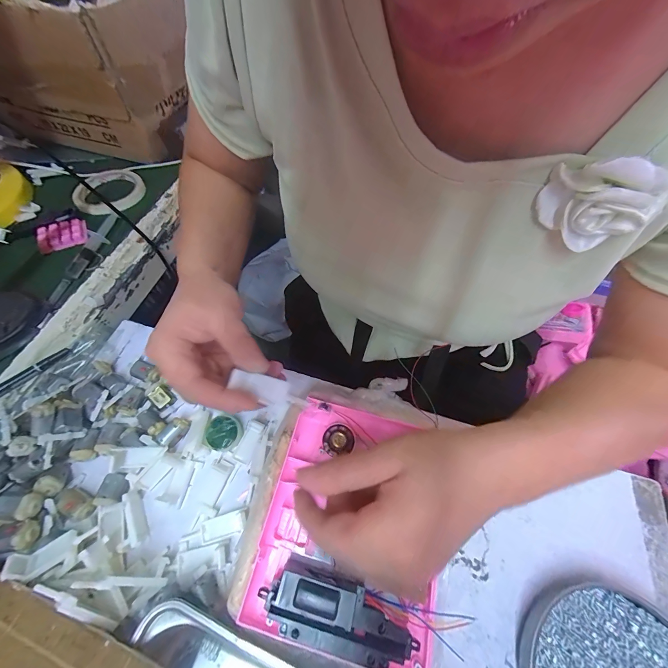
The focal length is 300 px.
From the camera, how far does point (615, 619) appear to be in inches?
9.07

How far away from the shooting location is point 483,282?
0.220 m

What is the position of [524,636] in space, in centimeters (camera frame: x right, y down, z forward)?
(14.8, 23.6, 23.2)

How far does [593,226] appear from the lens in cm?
16.1

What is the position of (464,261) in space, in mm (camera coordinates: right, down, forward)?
(95, -53, 218)

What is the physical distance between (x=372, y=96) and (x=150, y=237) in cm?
36.7

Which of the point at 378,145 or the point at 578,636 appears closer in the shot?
the point at 378,145

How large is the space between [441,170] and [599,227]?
0.305 feet

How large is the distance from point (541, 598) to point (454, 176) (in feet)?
1.090

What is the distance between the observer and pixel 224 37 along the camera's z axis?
0.197 m

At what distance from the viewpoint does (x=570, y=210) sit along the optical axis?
162 mm

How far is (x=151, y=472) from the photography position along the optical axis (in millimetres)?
275

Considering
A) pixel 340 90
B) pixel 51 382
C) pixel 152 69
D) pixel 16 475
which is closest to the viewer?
pixel 340 90

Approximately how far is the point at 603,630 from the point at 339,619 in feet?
0.707

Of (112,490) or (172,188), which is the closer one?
(112,490)

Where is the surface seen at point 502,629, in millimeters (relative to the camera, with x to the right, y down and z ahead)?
(135, 235, 237)

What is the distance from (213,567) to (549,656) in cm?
26.8

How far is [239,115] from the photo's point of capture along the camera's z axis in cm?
24.2

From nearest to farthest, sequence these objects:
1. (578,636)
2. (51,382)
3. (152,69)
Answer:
(578,636) → (51,382) → (152,69)

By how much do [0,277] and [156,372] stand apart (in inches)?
11.21

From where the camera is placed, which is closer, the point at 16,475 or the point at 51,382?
the point at 16,475

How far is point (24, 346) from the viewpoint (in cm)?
33.0

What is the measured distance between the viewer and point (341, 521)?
0.547 feet
